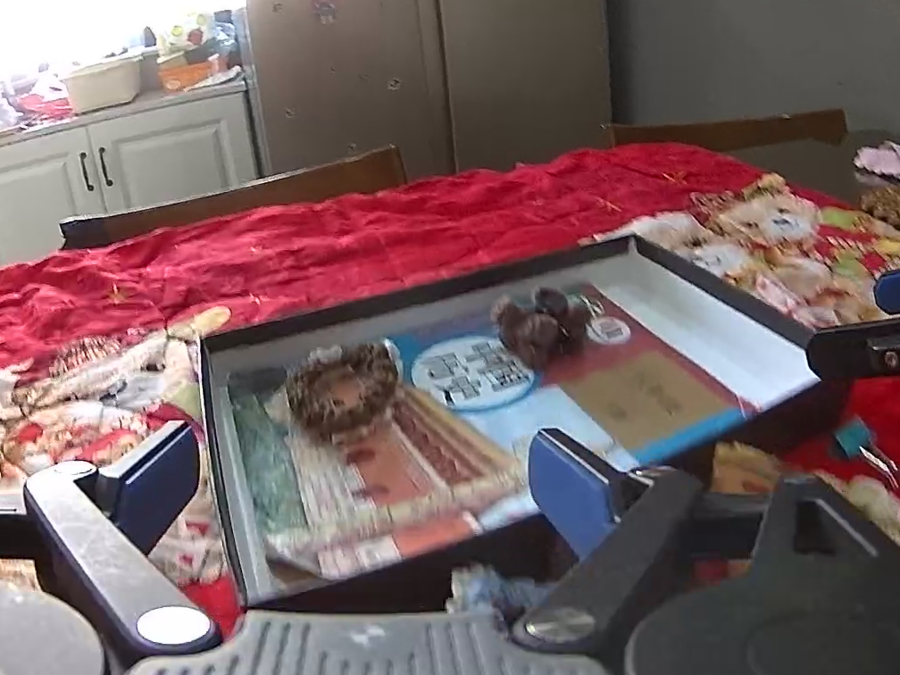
width of the brown scrunchie at (325, 417) = 0.064 m
measured distance the box at (682, 365) to the brown scrunchie at (325, 417) = 0.213 m
the brown scrunchie at (325, 417) distance to camera = 0.346 m
